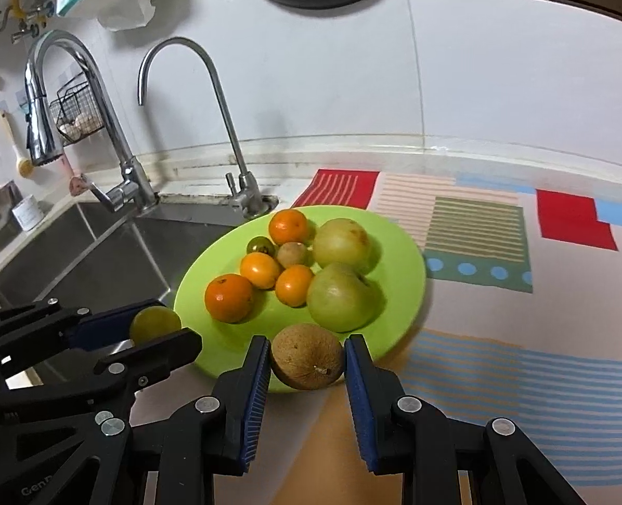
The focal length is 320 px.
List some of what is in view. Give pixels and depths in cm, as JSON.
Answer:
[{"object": "brown fruit", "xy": [307, 357], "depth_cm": 10.3}]

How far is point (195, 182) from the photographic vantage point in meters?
0.56

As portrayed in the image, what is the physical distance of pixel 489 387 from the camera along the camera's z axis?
175mm

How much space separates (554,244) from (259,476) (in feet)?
1.09

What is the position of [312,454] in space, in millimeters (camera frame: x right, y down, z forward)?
(1, 123, 167)

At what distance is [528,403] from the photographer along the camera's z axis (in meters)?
0.16

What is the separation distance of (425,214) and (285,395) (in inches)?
9.51

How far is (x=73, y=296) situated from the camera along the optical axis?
1.399 feet

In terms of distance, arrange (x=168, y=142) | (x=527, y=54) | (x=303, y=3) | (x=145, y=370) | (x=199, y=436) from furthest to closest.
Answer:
(x=168, y=142)
(x=303, y=3)
(x=527, y=54)
(x=145, y=370)
(x=199, y=436)

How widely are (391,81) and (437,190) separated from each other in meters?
0.14

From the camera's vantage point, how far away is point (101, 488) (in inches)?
1.54

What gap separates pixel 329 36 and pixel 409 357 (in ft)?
1.21

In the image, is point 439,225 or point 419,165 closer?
point 439,225

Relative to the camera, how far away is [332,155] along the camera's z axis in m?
0.43

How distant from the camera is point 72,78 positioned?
1.839 ft

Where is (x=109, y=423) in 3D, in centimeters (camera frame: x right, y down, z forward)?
(-5.0, 4.2, 6.0)

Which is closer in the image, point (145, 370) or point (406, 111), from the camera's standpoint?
point (145, 370)

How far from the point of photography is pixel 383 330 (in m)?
0.21
